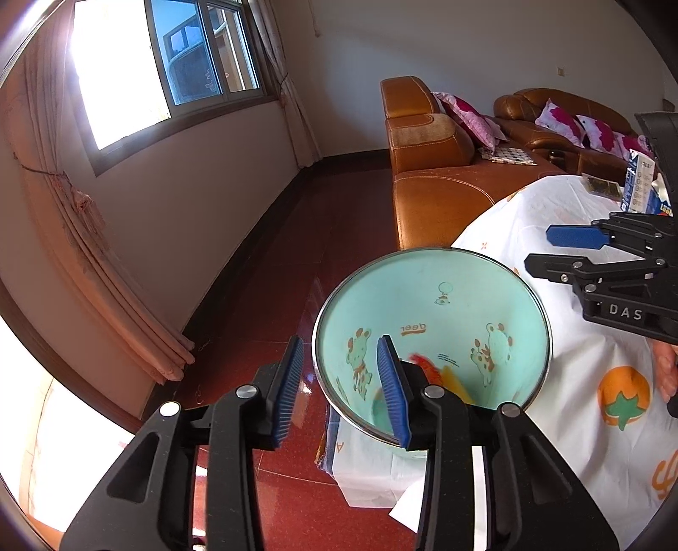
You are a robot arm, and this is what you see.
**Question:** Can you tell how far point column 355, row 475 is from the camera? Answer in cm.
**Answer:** Somewhere near 30.0 centimeters.

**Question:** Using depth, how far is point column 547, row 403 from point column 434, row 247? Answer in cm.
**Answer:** I'd say 21.0 centimeters.

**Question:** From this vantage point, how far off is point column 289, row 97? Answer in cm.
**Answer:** That's 190.8 centimeters.

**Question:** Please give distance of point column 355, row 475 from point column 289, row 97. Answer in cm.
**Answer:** ~254.3 centimeters

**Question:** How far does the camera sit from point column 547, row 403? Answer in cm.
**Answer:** Looks like 14.3 centimeters.

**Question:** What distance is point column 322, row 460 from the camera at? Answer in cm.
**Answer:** 32.8 centimeters.

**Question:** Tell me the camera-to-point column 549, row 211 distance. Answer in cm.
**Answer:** It's about 28.3 centimeters away.

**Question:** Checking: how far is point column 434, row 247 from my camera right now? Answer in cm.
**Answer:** About 29.2 centimeters.

